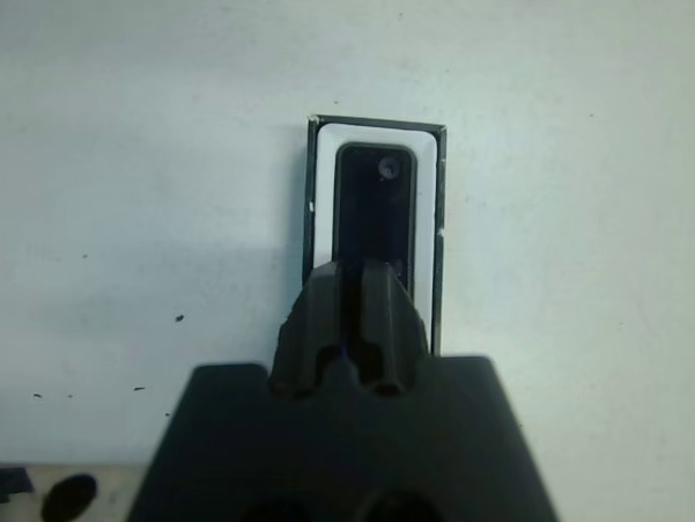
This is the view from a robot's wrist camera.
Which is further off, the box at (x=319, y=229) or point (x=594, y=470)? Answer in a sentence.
Measured from the camera, the farther of the box at (x=319, y=229) and point (x=594, y=470) is point (x=594, y=470).

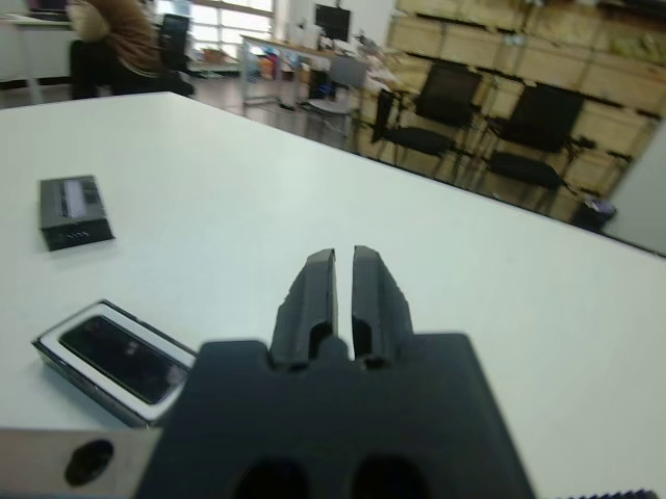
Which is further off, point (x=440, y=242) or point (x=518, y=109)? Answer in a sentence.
Measured from the camera, the farther of point (x=440, y=242) and point (x=518, y=109) is point (x=518, y=109).

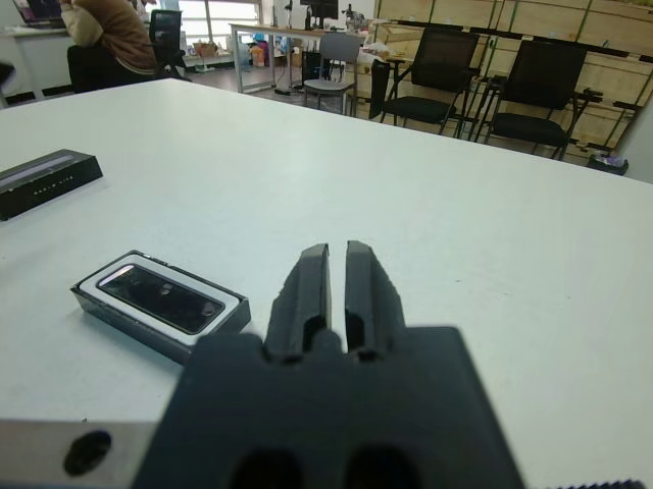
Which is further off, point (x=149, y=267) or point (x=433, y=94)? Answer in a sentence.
Measured from the camera, the farther of point (x=149, y=267) and point (x=433, y=94) is point (x=433, y=94).

